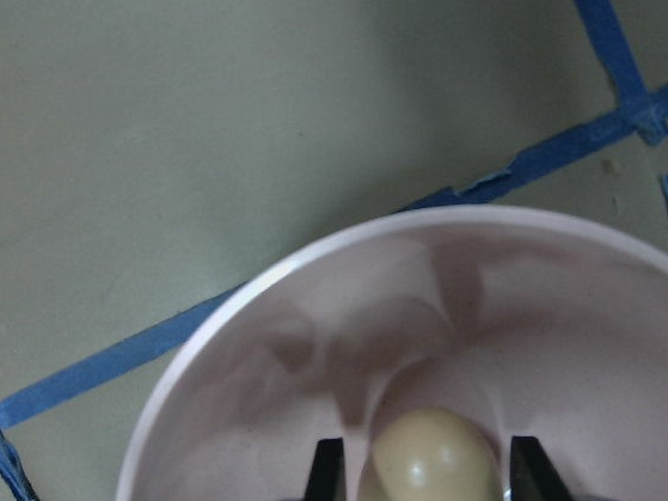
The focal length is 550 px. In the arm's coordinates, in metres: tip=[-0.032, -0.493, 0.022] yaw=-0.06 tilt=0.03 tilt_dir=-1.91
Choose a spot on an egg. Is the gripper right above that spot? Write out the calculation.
Egg: at (429, 499)
Going straight down, the gripper lands at: (426, 471)
Error right in the image ≈ 0.000 m
Error up in the image ≈ 0.001 m
Image right, in the arm's axes = (cos(yaw), sin(yaw)) = (cos(-0.06), sin(-0.06)) = (0.998, -0.060)
Image up, in the arm's axes = (-sin(yaw), cos(yaw)) = (0.060, 0.998)
Move = error right × image right + error up × image up = 0.000 × (0.998, -0.060) + 0.001 × (0.060, 0.998) = (0.000, 0.001) m
New position = tip + move = (-0.032, -0.493) + (0.000, 0.001) = (-0.032, -0.492) m
Length of the move = √(0.000² + 0.001²) = 0.001 m
Lined up (within 0.02 m)? 0.001 < 0.02, so yes
